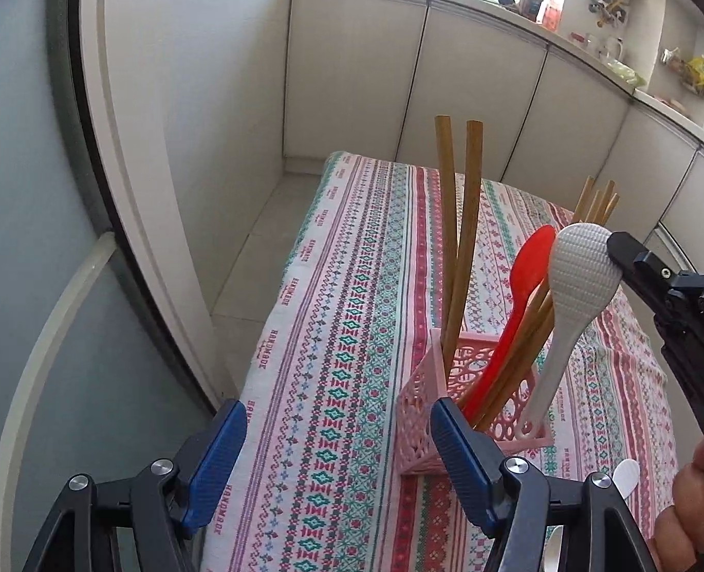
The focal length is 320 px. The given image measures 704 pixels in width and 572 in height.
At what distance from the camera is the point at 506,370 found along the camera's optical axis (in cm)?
18.3

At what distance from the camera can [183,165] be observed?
447 millimetres

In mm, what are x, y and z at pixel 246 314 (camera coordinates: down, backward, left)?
(63, -706, 245)

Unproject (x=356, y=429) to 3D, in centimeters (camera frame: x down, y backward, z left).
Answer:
(11.6, -23.8, -0.5)

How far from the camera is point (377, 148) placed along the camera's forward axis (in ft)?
3.426

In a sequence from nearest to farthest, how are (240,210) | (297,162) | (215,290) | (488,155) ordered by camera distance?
1. (215,290)
2. (240,210)
3. (488,155)
4. (297,162)

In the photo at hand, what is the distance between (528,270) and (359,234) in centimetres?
27.6

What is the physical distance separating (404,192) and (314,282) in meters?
0.258

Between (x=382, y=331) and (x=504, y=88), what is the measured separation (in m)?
0.987

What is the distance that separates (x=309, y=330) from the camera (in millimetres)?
296

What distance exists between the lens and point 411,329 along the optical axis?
1.028 feet

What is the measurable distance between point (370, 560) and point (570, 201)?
1.379 metres

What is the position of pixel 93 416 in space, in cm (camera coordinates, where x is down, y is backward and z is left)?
(9.4, -16.8, 19.9)

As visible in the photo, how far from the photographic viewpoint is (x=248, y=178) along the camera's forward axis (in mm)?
794

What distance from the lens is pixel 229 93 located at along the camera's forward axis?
1.776 feet

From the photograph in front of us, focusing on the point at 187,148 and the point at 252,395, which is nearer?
the point at 252,395

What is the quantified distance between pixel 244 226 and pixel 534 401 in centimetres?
81.7

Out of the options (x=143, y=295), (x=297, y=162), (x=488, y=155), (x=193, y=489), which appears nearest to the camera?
(x=193, y=489)

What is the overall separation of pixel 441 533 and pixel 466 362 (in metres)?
0.141

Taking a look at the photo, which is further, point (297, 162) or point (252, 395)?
point (297, 162)

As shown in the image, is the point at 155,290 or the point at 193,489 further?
the point at 155,290

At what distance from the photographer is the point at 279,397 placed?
247 millimetres

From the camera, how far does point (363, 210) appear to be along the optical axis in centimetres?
45.8
